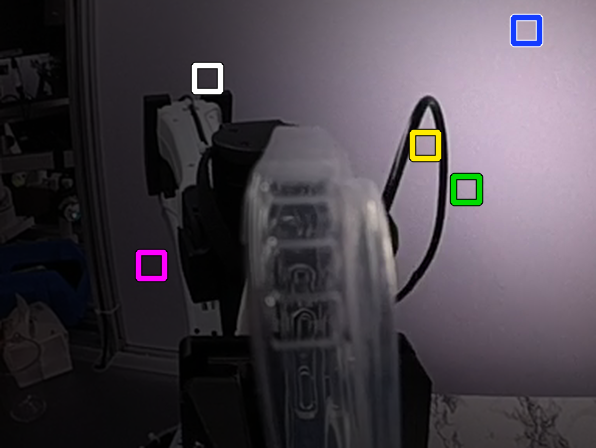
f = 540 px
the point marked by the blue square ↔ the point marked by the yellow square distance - 196mm.
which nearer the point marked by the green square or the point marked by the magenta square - The point marked by the green square.
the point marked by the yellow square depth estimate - 658mm.
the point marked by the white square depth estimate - 668mm.
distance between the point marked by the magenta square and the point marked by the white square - 288mm.
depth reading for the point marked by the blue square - 590mm.
